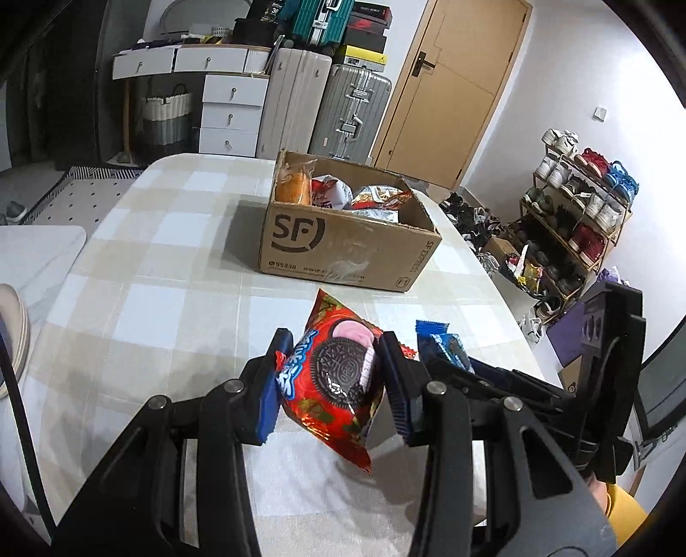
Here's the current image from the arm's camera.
How far is the counter at 172,274 from me, looking through this camera? Answer in cm.
=> 29.2 cm
Find the distance between the cardboard box at 343,244 and the camera. Answer in cm.
=> 31.0 cm
Is the camera more than 20 cm away from the red packet at 339,386?
=> No
Tell me the distance from the camera to pixel 149,87. Answer in cm.
=> 110.5 cm
how far away is the counter at 172,274 from the red packet at 339,386
Answer in cm.
=> 29.0 cm
